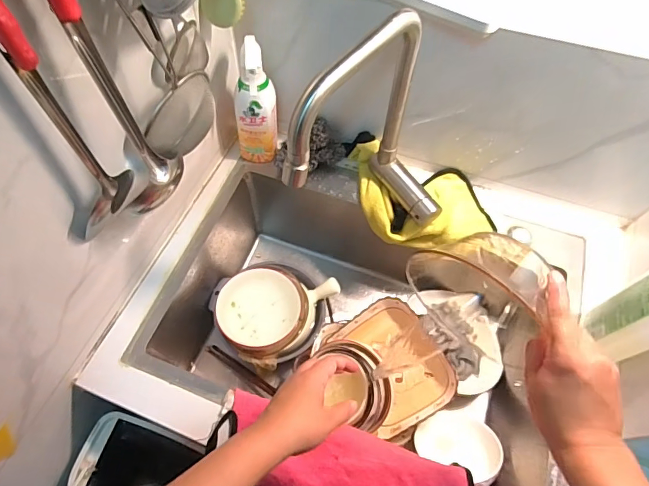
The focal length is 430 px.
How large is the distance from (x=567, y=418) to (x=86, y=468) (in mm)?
627

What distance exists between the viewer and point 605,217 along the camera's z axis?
75.9 cm

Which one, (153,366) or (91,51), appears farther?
(153,366)

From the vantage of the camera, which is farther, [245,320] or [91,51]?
[245,320]

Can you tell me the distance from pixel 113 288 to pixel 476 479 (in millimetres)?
615

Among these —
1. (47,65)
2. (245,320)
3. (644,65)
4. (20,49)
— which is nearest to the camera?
(20,49)

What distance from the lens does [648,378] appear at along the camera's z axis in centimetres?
53.6

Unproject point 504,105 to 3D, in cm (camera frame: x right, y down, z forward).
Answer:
(25.7, -19.8, 64.3)

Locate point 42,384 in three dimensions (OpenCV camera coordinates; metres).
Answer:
(-0.356, 0.179, 0.510)

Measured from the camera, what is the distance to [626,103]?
581 mm

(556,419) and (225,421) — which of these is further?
(225,421)

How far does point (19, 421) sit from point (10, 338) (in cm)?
14.1

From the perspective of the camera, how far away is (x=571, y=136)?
2.130ft

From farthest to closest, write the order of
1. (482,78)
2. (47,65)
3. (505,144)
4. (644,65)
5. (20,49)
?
1. (505,144)
2. (482,78)
3. (644,65)
4. (47,65)
5. (20,49)

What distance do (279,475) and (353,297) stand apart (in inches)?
16.64

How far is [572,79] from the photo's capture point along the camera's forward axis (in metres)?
0.574

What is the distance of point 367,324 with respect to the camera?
776mm

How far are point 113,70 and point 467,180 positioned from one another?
0.575m

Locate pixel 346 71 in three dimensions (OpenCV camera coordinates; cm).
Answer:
(2.1, -17.0, 42.8)

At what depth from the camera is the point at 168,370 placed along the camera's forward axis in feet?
1.945

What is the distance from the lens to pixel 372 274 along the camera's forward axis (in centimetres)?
90.4

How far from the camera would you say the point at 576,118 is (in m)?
0.623

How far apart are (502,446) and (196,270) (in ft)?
1.842
